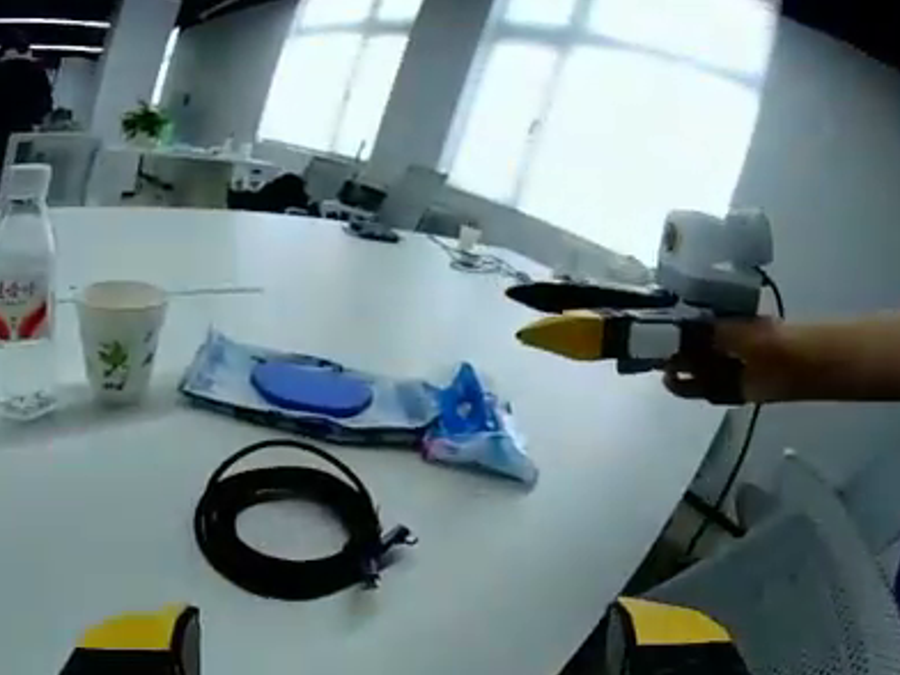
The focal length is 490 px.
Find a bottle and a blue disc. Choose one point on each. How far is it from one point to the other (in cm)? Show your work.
Bottle: at (24, 246), depth ≈ 23.1 cm
Blue disc: at (304, 389), depth ≈ 41.4 cm
Gap across the image ≈ 18.0 cm
Depth gap = 41.4 - 23.1 = 18.3 cm
Total distance = √(gap across the image² + depth gap²) = √(18.0² + 18.3²) = 25.7 cm
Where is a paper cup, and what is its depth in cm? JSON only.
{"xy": [120, 315], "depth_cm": 29.9}
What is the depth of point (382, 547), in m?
0.28
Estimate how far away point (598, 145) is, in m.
2.12
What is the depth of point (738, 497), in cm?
123.5
